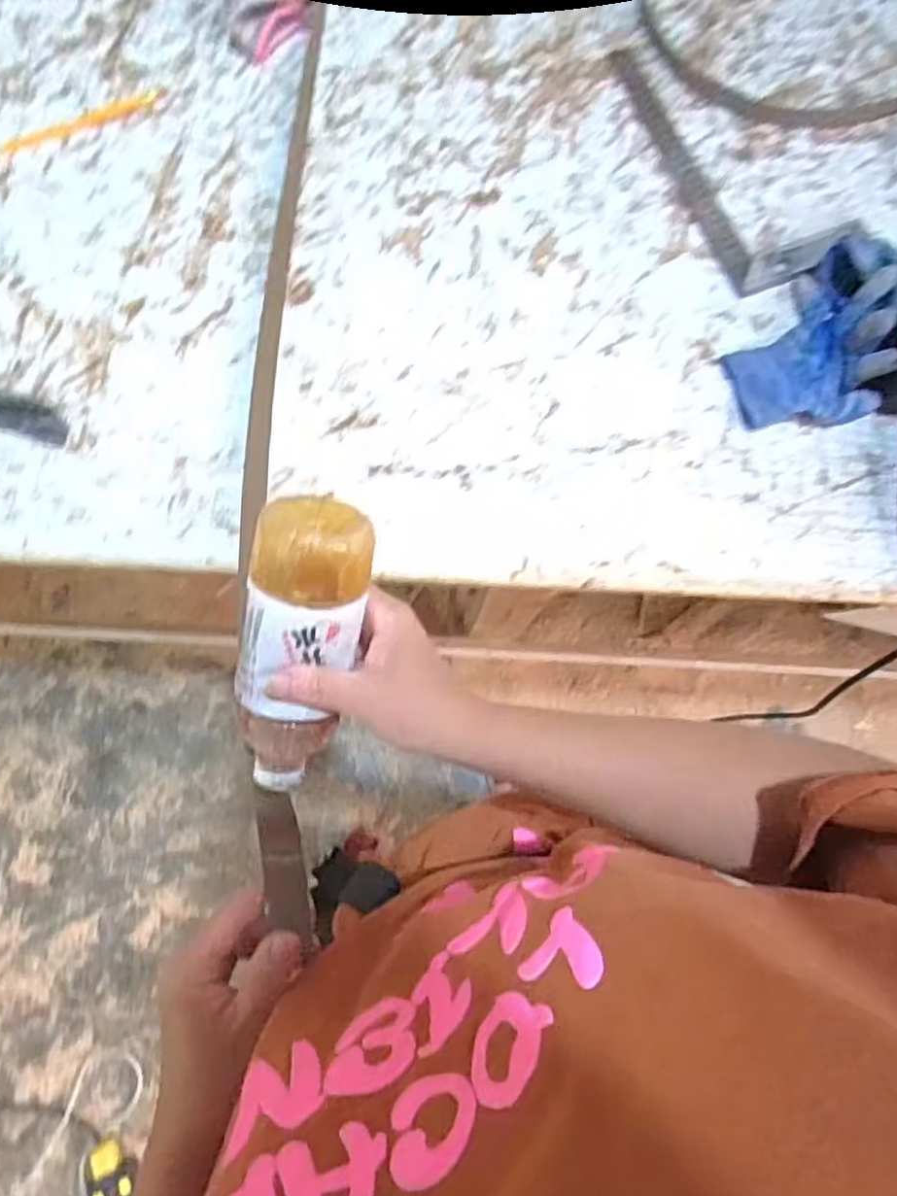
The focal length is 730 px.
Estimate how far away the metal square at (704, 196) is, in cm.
67.5
